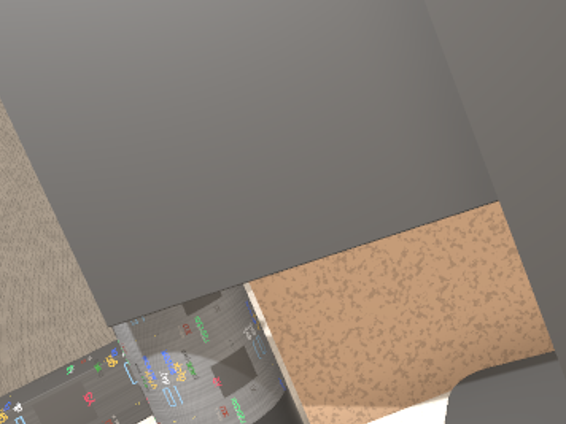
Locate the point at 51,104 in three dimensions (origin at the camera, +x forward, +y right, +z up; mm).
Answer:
(387, -126, 60)

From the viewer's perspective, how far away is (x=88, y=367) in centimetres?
64.9

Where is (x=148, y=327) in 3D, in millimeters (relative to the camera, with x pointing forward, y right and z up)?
(430, -81, -70)

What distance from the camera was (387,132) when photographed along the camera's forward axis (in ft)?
1.090

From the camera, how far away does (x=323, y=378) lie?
1.511 feet

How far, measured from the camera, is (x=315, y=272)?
0.447 m

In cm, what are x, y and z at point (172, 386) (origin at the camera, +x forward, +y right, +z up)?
(43.6, -6.7, -10.8)

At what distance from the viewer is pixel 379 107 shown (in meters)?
0.330

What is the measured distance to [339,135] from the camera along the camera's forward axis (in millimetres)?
340

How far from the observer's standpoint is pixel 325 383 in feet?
1.512

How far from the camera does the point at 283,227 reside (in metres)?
0.364

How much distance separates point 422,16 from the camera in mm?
312
